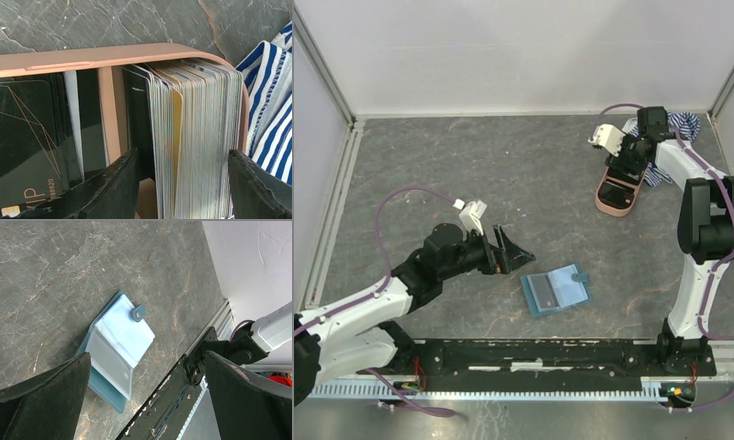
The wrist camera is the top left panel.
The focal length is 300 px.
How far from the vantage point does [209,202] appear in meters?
0.15

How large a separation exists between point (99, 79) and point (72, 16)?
0.114ft

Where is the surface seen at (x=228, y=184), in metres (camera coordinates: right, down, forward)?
(0.044, 0.040, 0.154)

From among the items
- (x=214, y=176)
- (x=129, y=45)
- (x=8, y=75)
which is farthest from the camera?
(x=129, y=45)

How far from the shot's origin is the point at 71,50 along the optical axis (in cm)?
16.6

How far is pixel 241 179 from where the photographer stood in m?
0.11

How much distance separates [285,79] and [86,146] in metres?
0.13

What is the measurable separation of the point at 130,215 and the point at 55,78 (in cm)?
8.0

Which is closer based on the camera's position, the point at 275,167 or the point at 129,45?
the point at 129,45

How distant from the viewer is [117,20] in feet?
0.56

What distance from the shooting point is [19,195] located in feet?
0.56

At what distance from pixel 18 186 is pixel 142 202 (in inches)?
2.63

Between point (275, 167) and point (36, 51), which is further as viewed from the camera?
point (275, 167)

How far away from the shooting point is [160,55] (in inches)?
5.39

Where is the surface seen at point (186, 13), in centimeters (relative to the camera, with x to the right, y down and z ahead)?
(2.5, -5.7, 17.9)

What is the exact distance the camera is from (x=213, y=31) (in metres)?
0.19

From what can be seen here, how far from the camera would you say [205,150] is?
0.14 m

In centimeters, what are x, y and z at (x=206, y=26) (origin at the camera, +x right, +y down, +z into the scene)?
(3.8, -5.2, 18.5)

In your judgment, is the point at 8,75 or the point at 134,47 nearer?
the point at 8,75

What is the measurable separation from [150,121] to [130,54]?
3.3 cm

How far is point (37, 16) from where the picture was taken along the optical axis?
159mm

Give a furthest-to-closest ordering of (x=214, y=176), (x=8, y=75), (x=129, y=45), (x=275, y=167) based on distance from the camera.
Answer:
(x=275, y=167) → (x=129, y=45) → (x=214, y=176) → (x=8, y=75)

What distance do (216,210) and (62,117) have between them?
98mm
